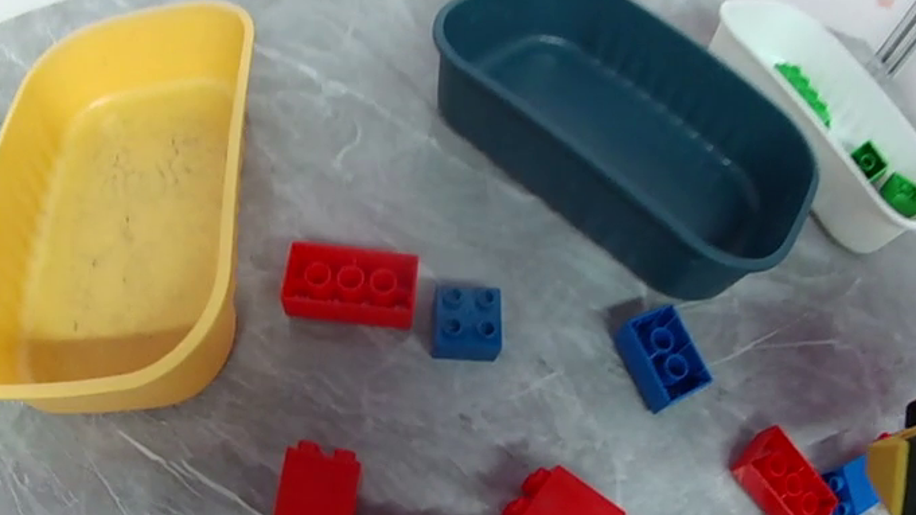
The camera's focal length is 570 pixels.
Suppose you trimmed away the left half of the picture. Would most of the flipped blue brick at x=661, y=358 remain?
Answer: Yes
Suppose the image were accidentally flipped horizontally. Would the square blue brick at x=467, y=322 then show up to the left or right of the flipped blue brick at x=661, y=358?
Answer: Right
